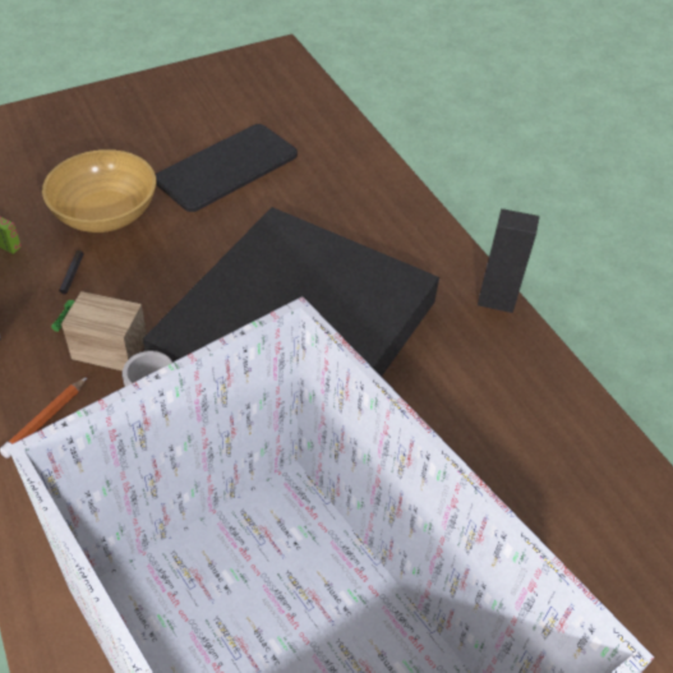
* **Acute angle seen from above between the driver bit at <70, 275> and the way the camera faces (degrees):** 3
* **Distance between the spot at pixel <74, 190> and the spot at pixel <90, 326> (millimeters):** 221
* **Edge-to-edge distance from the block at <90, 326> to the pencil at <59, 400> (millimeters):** 19
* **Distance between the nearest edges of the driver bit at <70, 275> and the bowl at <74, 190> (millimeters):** 20
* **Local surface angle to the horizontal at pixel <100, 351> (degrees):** 90
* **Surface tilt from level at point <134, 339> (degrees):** 90
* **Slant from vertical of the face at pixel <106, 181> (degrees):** 50
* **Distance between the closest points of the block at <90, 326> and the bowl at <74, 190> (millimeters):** 97
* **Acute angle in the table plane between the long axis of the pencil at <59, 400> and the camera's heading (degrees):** 30
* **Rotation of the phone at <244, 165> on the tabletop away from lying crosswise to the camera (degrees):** 42
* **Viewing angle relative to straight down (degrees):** 41
